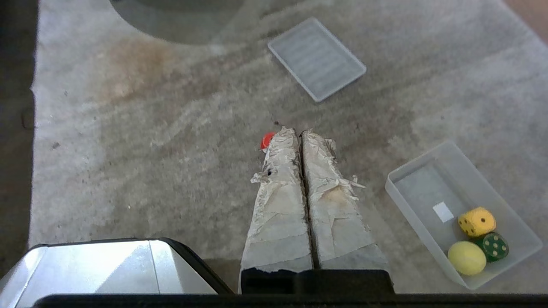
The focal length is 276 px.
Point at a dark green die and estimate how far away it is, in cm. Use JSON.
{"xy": [495, 247], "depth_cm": 56.1}
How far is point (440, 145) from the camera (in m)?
0.650
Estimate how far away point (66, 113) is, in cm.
88.5
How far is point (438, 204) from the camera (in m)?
0.655
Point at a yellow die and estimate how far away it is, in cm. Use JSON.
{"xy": [476, 221], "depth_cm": 58.5}
